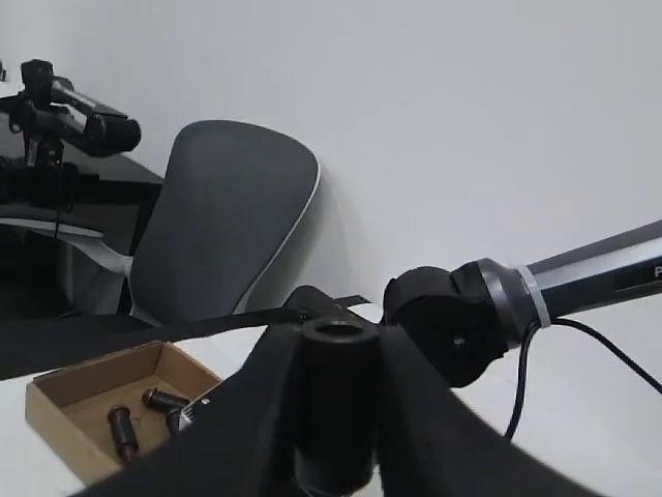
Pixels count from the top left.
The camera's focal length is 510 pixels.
Comparing the box at column 63, row 398 and the black sleeve at column 332, row 378, the smaller distance from the camera belongs to the black sleeve.
Looking at the spot at pixel column 24, row 305 and the spot at pixel column 629, row 30, the camera sits closer to the spot at pixel column 629, row 30.
In this image, the depth of the spot at pixel column 276, row 227 is roughly 38.8 inches.
The straight-line distance between the box at column 63, row 398 and the spot at pixel column 27, row 349 is 4.2 inches.
